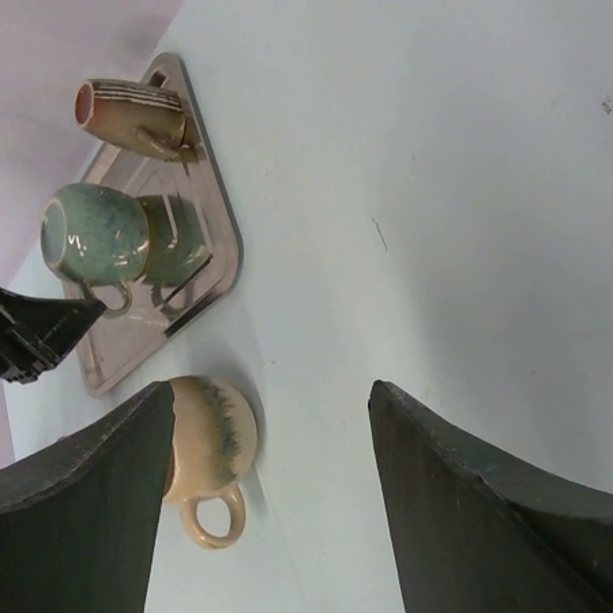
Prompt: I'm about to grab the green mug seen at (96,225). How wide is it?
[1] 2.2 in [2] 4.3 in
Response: [2]

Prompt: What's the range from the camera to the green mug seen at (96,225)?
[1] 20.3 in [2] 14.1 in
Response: [1]

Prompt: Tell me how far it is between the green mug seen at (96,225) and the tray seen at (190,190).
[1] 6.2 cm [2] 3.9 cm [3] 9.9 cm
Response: [3]

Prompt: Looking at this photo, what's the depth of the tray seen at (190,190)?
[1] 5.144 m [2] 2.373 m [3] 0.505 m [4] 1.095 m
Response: [3]

